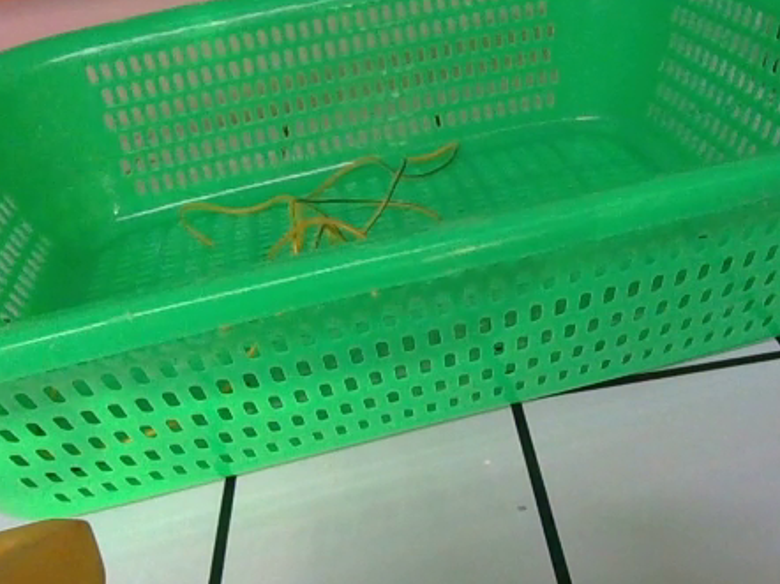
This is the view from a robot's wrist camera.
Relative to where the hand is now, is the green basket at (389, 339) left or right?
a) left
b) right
a
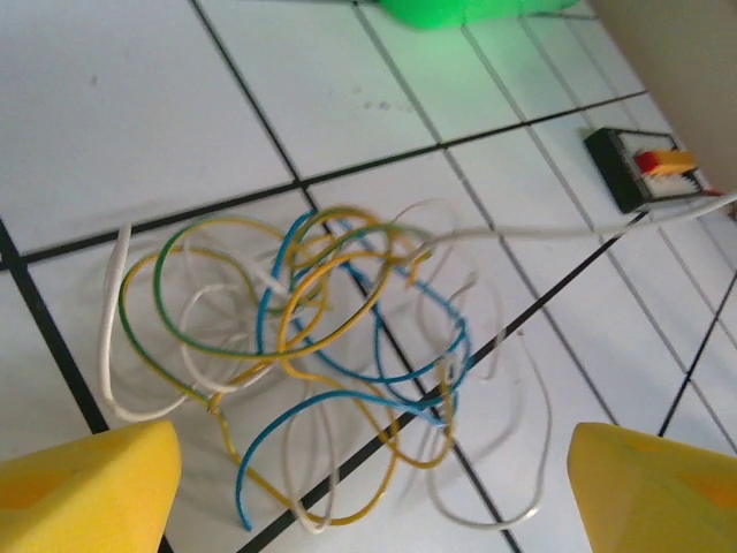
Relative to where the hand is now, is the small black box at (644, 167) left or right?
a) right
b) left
a
